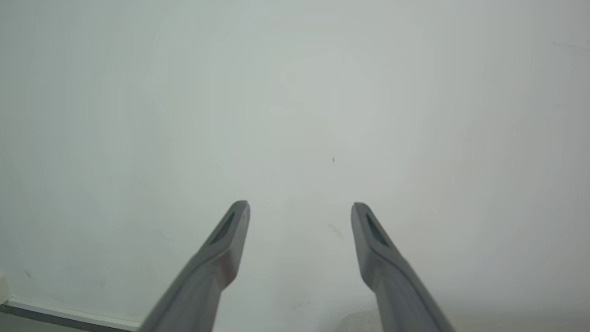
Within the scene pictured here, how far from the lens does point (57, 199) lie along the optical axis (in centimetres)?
65.5

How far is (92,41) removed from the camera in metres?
0.554

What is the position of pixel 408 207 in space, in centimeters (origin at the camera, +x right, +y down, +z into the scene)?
(24.1, 8.9, 53.7)

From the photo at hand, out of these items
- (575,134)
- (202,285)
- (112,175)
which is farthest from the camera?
(112,175)

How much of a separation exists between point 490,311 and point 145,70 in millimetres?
949

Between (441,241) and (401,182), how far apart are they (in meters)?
0.168

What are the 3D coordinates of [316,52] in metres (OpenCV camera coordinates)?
(0.040, -0.208, 0.498)

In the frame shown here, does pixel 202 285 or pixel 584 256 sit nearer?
pixel 202 285

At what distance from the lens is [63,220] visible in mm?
668

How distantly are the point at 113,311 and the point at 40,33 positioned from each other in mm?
729

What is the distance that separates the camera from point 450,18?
0.451m

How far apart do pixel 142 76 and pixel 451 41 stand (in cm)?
59.6

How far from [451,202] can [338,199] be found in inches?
9.22

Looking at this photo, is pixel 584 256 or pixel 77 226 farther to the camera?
pixel 77 226

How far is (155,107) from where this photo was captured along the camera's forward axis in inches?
22.29

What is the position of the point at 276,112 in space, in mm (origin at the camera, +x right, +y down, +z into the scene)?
(-38, -105, 533)

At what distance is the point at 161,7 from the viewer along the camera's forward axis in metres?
0.519

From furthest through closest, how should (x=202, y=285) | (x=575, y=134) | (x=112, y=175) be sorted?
(x=112, y=175), (x=575, y=134), (x=202, y=285)

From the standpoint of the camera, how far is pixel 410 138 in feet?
1.661

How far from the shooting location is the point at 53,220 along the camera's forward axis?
67.3 centimetres

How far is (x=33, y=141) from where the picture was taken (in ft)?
2.058

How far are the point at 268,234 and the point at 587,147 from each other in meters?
0.667

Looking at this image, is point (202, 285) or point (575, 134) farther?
point (575, 134)
